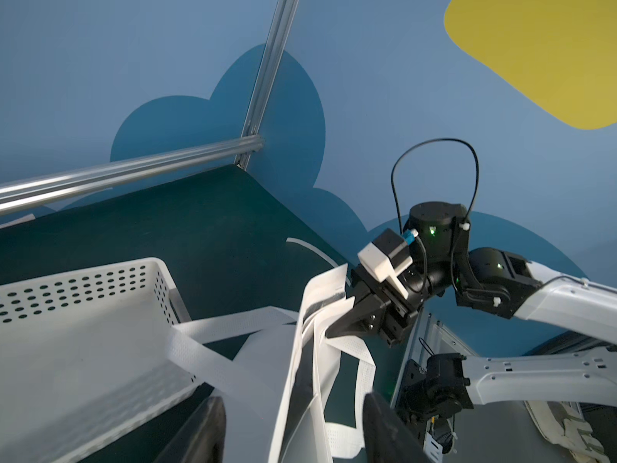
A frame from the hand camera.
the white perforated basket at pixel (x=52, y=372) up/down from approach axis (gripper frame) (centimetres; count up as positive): -19.8
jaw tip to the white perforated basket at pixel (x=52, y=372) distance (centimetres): 41.0
